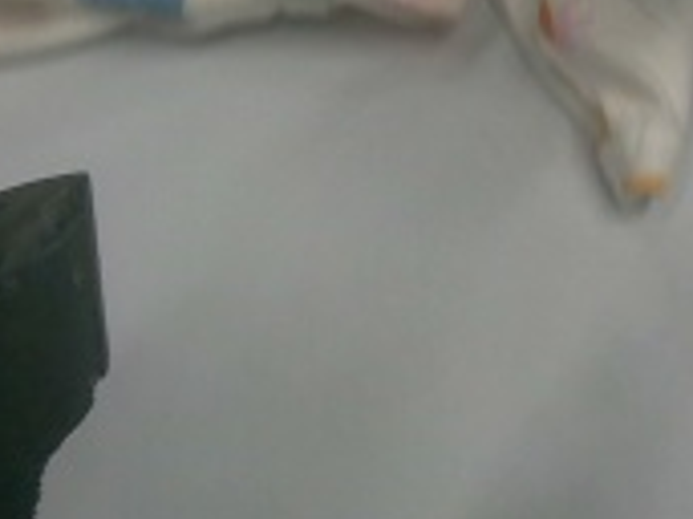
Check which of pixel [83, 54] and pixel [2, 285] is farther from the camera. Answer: pixel [83, 54]
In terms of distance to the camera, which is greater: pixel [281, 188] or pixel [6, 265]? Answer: pixel [281, 188]
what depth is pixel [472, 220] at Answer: 20.4 centimetres
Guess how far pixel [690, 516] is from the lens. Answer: 16.3 centimetres
